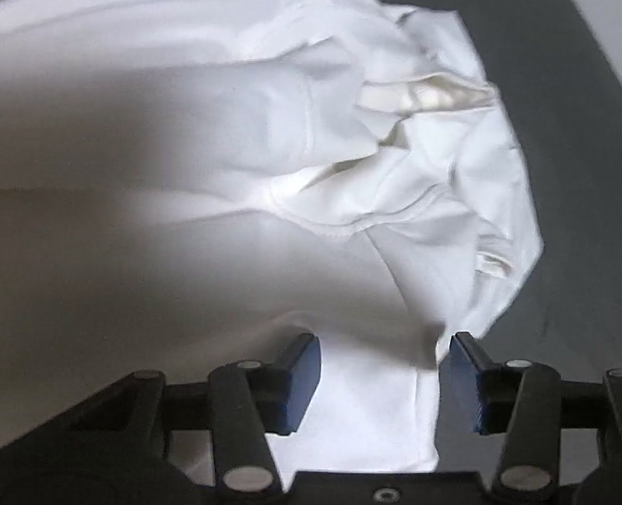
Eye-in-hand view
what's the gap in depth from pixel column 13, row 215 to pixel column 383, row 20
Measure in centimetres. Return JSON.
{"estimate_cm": 10.5}
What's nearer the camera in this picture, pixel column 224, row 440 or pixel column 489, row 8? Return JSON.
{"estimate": "pixel column 224, row 440"}
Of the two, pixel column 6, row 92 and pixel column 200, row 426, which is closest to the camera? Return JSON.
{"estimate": "pixel column 200, row 426"}
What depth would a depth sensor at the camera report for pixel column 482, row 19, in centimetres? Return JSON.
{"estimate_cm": 34.2}
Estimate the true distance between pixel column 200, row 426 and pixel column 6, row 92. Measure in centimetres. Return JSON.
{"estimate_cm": 12.3}
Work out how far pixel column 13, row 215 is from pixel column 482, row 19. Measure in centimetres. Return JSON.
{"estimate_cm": 36.4}
